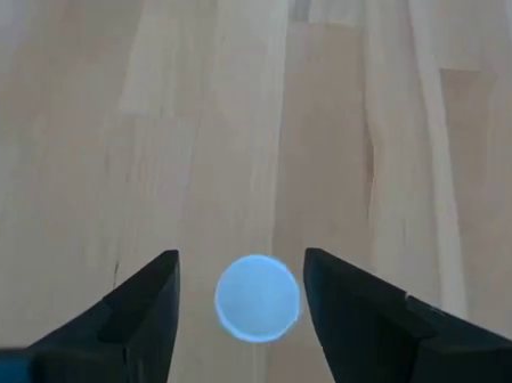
Give me the fingertip distance to the white cap at pixel (257, 290). Measure in inches.
=> 0.6 inches.
